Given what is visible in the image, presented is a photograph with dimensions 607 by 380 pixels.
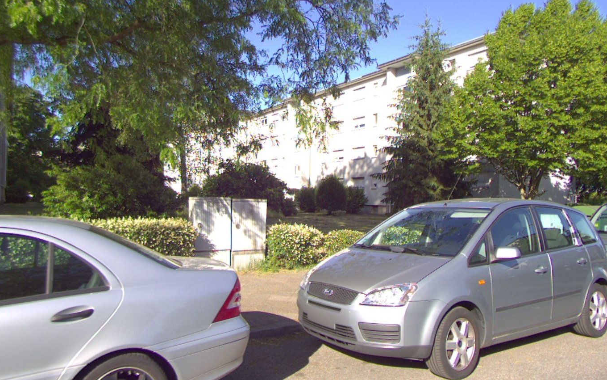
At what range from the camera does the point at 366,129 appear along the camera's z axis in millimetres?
40112

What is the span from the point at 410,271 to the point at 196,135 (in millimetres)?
23592

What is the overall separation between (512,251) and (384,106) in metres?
33.6

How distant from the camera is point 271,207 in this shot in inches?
1170

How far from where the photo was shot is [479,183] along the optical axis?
103 feet

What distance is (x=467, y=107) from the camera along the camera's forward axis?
2156cm

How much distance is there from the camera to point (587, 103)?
62.4 ft

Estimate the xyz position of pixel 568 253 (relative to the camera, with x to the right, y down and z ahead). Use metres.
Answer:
(3.03, 0.70, 5.34)

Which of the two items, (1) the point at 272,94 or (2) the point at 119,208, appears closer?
(1) the point at 272,94

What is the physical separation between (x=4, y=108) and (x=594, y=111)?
2272 cm

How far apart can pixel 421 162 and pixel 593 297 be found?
22350 mm

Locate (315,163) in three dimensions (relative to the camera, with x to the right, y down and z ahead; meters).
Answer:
(1.14, -2.68, 46.40)

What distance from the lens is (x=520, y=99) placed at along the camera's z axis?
23815 mm

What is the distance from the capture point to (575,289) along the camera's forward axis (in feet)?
17.1

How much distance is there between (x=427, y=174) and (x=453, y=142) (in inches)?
253

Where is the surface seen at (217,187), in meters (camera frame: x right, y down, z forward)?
(-6.15, -0.21, 30.78)

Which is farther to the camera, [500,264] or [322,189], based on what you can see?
[322,189]

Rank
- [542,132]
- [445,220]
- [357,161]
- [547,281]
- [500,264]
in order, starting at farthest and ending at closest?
[357,161], [542,132], [445,220], [547,281], [500,264]

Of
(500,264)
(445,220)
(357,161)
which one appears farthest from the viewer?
(357,161)

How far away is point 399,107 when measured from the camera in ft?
98.8

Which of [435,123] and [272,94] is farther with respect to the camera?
[435,123]

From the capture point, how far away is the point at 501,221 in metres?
5.34

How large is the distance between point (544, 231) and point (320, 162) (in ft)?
131
